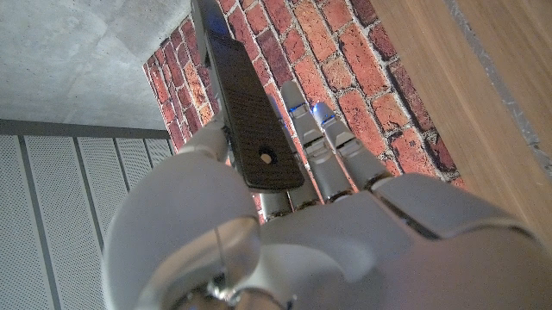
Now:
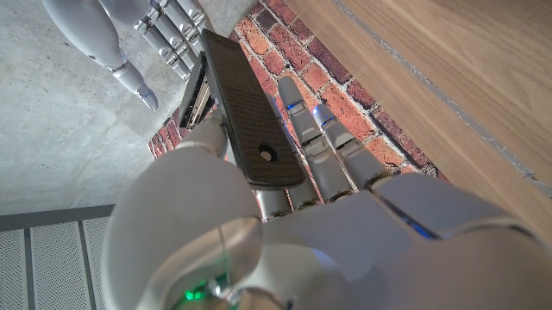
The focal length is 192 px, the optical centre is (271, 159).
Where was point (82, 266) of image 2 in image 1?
[80, 180]
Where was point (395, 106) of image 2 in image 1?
[417, 59]
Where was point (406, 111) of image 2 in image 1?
[428, 66]
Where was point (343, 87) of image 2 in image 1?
[365, 30]
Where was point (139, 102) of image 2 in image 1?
[132, 12]
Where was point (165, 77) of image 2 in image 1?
out of view
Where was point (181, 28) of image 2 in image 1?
out of view
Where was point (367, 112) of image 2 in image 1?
[385, 64]
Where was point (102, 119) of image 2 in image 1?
[90, 26]
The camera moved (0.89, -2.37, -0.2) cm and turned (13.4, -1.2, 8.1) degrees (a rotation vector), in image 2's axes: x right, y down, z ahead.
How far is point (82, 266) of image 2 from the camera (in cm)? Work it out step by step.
In image 1: (80, 180)
Lens distortion: small, but non-square pixels can throw off triangulation
Depth by eye ≈ 103.2 cm
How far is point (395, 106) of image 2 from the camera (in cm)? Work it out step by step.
In image 1: (417, 59)
Lens distortion: small, but non-square pixels can throw off triangulation
Depth by eye ≈ 42.0 cm
